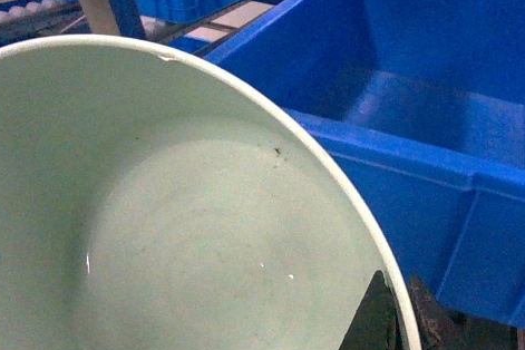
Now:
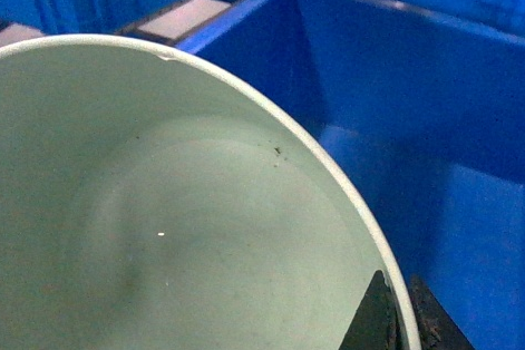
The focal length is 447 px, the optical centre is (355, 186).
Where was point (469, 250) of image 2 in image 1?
[486, 138]
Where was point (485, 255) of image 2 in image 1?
[498, 141]
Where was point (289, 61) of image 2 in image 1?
[350, 20]
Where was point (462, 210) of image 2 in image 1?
[479, 117]
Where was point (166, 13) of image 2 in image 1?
[232, 10]
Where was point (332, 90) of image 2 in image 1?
[380, 43]
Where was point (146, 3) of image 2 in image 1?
out of view
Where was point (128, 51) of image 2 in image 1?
on the gripper
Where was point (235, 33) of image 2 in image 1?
out of view
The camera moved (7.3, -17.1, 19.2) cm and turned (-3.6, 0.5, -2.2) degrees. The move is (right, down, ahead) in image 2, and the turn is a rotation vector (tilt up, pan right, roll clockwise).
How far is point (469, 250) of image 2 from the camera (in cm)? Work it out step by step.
Same point in image 1: (486, 138)
Lens distortion: small
With the camera's turn undone = (486, 138) rotated by (3.6, -0.5, 2.2) degrees = (485, 115)
Parallax in y = 115 - 250 = -135 px
Pixels from centre = 115 - 186 = -71 px
Depth = (focal length * move down - pixels from centre * move ahead) / parallax = (447 * (-17.1) - (-71) * 19.2) / (-135) = (-7643.7 - (-1363.2)) / (-135) = -6280.5 / (-135) = 46.5 cm
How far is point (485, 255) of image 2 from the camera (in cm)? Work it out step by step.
Same point in image 1: (498, 141)
Lens distortion: small
With the camera's turn undone = (498, 141) rotated by (3.6, -0.5, 2.2) degrees = (497, 118)
Parallax in y = 118 - 255 = -137 px
Pixels from centre = 118 - 186 = -68 px
Depth = (focal length * move down - pixels from centre * move ahead) / parallax = (447 * (-17.1) - (-68) * 19.2) / (-137) = (-7643.7 - (-1305.6)) / (-137) = -6338.1 / (-137) = 46.3 cm
